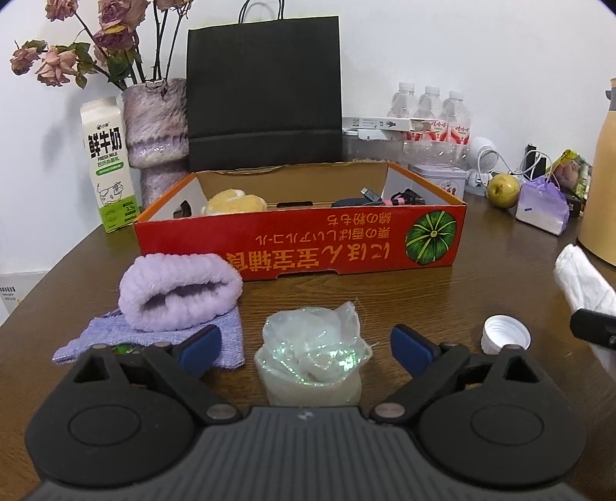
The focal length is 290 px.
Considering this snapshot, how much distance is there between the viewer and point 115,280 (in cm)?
28.1

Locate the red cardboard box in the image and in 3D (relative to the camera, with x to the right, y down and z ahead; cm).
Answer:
(300, 247), at (-0.5, -0.9, 25.9)

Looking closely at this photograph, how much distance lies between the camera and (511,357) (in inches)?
2.97

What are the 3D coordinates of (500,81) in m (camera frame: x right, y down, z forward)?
(0.483, -0.438, 0.492)

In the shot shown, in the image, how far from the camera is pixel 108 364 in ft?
0.23

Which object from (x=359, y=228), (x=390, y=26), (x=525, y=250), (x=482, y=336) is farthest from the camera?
(x=390, y=26)

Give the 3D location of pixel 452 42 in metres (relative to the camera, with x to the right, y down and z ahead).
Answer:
(0.330, -0.485, 0.451)

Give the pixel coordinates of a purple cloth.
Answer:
(154, 339)

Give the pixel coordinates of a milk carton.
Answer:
(108, 166)

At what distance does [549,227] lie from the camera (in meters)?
0.37

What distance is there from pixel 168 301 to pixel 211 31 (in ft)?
1.41

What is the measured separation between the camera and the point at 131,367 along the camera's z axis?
0.08m

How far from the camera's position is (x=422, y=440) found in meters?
0.05

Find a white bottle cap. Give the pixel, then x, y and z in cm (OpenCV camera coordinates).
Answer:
[505, 333], at (14.8, 5.7, 17.0)

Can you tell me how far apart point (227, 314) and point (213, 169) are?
30.8 cm

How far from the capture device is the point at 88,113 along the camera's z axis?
0.33 meters

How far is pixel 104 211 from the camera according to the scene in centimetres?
39.8

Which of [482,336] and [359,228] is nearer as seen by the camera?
[482,336]

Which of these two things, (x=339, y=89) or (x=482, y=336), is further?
(x=339, y=89)

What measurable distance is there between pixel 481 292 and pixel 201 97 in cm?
47.5

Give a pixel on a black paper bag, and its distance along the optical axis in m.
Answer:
(266, 93), 0.401 m

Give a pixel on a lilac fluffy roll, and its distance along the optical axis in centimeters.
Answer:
(179, 295), 20.9 centimeters

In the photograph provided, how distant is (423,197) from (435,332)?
0.20 meters
